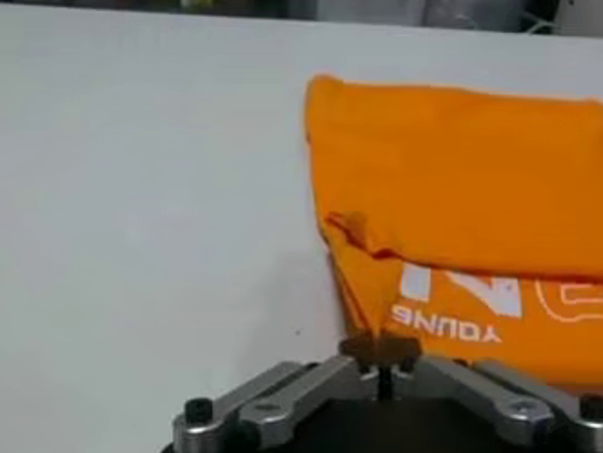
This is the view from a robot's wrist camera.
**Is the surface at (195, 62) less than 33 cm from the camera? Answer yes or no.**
no

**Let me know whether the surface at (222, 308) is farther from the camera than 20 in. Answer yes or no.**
no

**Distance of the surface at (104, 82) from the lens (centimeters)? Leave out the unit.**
44.8

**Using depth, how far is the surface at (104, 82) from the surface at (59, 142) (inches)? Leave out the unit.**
3.6

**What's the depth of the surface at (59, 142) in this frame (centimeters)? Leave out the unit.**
37.6

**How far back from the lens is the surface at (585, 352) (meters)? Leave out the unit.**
0.255

